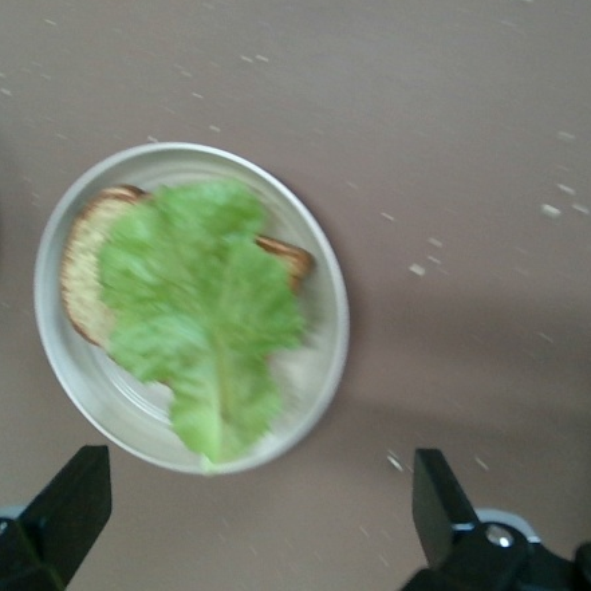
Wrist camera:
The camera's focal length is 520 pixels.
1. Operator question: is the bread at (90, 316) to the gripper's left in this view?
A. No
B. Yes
B
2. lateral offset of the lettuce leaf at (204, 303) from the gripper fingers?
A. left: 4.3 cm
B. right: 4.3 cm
A
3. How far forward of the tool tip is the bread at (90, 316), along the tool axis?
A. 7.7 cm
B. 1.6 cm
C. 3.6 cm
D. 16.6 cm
D
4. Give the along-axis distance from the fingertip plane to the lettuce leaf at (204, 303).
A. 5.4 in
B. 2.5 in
A
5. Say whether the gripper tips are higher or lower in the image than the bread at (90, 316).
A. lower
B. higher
A
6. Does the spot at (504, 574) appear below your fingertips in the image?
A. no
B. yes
B
